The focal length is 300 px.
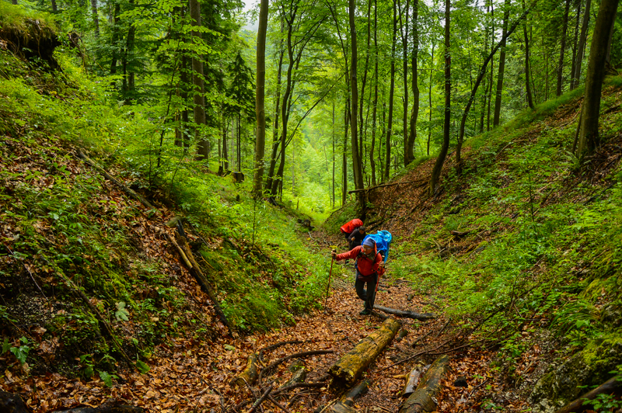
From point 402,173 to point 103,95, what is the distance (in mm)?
15994

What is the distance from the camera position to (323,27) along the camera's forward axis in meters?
18.8

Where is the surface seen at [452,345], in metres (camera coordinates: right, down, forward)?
(2.38, 2.34, 5.14)

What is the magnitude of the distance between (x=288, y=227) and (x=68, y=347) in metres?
11.7

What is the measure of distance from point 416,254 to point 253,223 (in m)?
7.16

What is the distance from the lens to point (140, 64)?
52.3 ft

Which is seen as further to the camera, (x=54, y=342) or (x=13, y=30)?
(x=13, y=30)

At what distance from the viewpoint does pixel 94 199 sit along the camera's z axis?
17.0 ft

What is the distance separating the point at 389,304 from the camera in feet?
27.2

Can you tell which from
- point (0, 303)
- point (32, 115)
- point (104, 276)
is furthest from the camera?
point (32, 115)

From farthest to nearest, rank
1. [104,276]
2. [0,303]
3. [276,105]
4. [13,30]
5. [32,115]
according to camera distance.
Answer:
[276,105] → [13,30] → [32,115] → [104,276] → [0,303]

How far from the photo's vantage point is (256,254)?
26.1ft

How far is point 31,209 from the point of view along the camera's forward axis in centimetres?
411

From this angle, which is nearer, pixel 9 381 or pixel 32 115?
pixel 9 381

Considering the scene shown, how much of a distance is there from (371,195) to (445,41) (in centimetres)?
889

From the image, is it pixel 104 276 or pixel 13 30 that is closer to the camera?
pixel 104 276

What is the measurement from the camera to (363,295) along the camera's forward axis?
7.90 meters

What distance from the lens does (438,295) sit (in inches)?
325

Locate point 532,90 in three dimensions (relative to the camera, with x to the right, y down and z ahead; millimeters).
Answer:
(18955, -9926, 26031)

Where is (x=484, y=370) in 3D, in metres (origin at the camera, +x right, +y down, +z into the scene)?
(2.39, 2.26, 4.19)

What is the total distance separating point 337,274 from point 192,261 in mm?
5921

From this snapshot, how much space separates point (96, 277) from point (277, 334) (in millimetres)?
3359

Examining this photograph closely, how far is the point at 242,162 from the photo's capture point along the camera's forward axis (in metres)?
25.3
